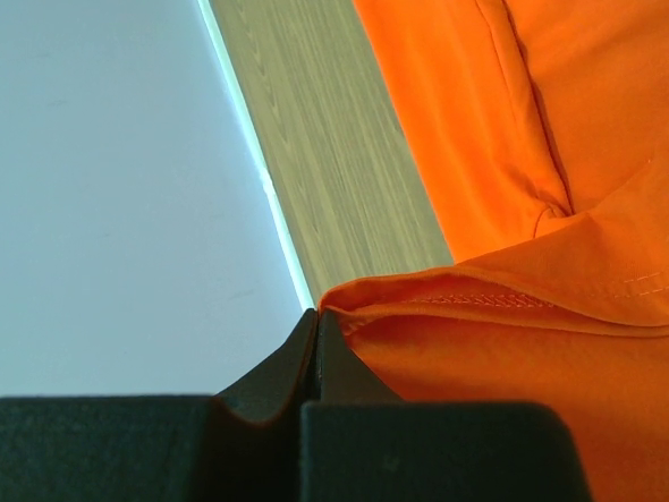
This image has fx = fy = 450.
Figure out whether point x=620, y=139 or point x=263, y=50 is nearer the camera. Answer in JSON.
Answer: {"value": "point x=620, y=139"}
How far does point x=543, y=315 lie from the point of view of this shot, in millimetres? No need to be exact. Answer in JSON.
Answer: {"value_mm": 164}
distance from camera to point x=559, y=230, in millimetres? No need to be exact. Answer in JSON.
Answer: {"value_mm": 175}
